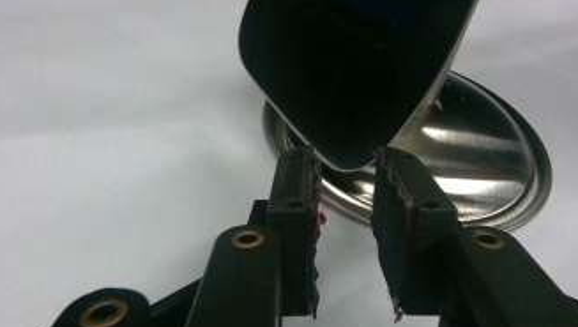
camera depth of the spot at pixel column 94, row 145 (centimetres):
17.6
far object the spot at pixel column 570, row 117 vs the spot at pixel column 425, row 131:
spot at pixel column 570, row 117
the shiny ladle bowl at column 479, row 158 depth from viewpoint (centimetres):
18.2
the spot at pixel column 76, row 243 or the spot at pixel column 474, row 117 nearer camera:
spot at pixel column 76, row 243
sensor-to-spot at pixel column 131, row 156 distance (centimetres):
17.3
the spot at pixel column 53, row 161 camera range (centimetres):
16.7
